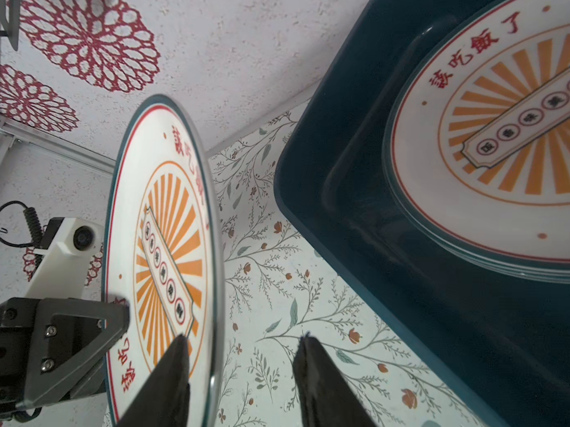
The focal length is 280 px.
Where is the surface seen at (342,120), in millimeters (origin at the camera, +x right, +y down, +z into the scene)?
(60, -95, 304)

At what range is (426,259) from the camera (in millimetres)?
244

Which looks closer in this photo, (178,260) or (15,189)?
(178,260)

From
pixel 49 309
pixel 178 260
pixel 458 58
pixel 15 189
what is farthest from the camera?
pixel 15 189

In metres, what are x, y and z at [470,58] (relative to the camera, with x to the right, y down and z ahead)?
(0.133, -0.107, 0.215)

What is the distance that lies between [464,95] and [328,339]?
0.226 m

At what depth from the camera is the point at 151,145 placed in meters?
0.161

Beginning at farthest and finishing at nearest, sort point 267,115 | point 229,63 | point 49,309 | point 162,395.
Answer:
1. point 267,115
2. point 229,63
3. point 49,309
4. point 162,395

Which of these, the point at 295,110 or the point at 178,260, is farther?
the point at 295,110

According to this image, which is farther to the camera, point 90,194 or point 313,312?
point 90,194

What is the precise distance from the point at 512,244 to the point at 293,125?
30.0 centimetres

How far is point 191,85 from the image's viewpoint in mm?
453

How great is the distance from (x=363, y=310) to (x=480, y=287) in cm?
9.2

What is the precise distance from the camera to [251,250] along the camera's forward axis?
1.314 feet

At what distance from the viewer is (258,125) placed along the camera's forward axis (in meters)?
0.480

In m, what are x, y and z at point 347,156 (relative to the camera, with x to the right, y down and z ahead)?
(0.066, -0.060, 0.315)

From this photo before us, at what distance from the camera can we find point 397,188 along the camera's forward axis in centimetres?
22.0

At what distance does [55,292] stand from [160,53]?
346mm

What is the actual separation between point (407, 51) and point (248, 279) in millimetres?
314

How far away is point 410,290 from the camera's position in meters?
0.233

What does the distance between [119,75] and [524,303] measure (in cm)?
56.7

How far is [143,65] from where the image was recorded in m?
0.414

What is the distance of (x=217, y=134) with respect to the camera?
0.576m
